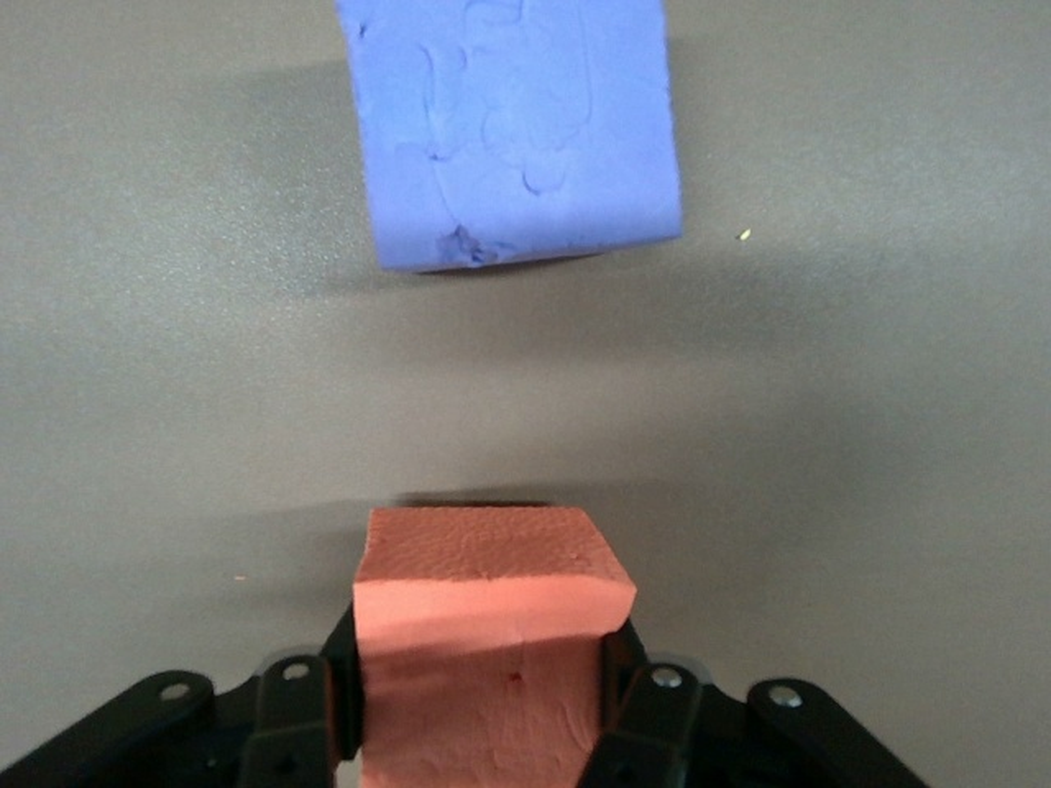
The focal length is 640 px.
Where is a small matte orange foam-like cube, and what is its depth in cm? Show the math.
Location: (486, 606)
Edges: (358, 647), (600, 647)
Size in pixels = 600 - 358 = 242 px
Real size ≈ 4.9 cm
Distance = focal length × real size / size in pixels = 640 × 4.9 / 242 = 13.0 cm
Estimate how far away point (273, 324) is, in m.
0.18
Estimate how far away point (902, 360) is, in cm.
19.9
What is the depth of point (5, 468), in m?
0.18
